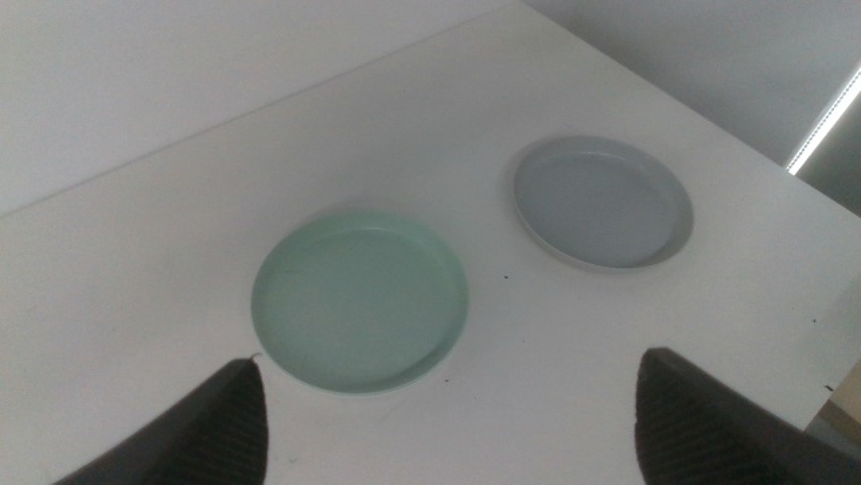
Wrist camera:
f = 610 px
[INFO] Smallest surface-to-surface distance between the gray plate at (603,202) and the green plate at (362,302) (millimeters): 91
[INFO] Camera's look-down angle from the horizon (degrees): 50
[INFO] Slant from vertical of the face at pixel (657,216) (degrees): 87
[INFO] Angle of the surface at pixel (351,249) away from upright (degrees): 89
